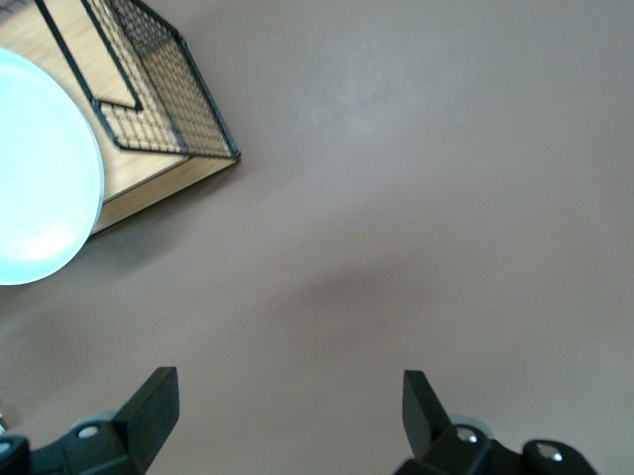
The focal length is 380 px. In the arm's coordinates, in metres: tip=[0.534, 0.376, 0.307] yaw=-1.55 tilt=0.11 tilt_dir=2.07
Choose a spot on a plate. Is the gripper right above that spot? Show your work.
Plate: pixel (52, 167)
Going straight down, the gripper lands at: (333, 245)
Offset right in the image ~ -0.219 m
Offset up in the image ~ 0.095 m
Image right, in the arm's axes = (cos(yaw), sin(yaw)) = (cos(-1.55), sin(-1.55)) = (0.021, -1.000)
Image up, in the arm's axes = (-sin(yaw), cos(yaw)) = (1.000, 0.021)
Move = offset right * image right + offset up * image up = -0.219 * (0.021, -1.000) + 0.095 * (1.000, 0.021) = (0.090, 0.221) m
Goal = tip + move = (0.534, 0.376) + (0.090, 0.221) = (0.624, 0.597) m
Length of the move = sqrt(0.090**2 + 0.221**2) = 0.239 m
Lined up (within 0.02 m)? 0.239 >= 0.02, so no
